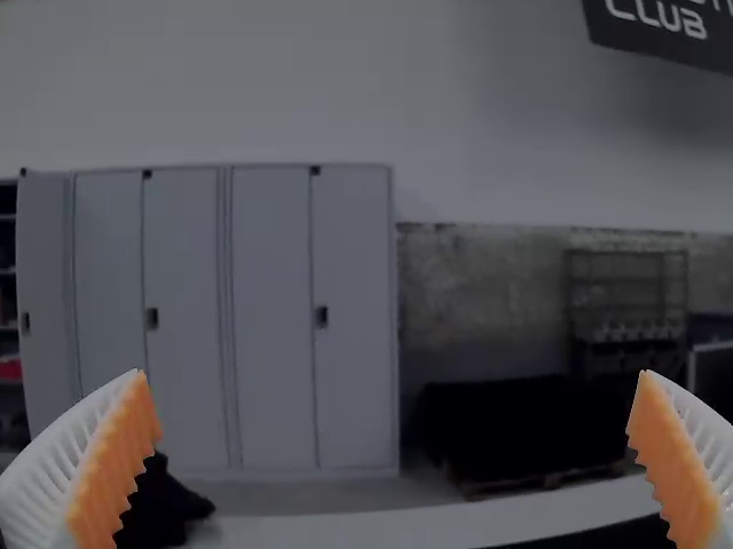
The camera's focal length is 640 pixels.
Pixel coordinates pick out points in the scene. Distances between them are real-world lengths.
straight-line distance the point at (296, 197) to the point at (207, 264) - 2.1 feet
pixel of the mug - not visible
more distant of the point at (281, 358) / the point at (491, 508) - the point at (281, 358)
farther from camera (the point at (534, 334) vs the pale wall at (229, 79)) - the point at (534, 334)
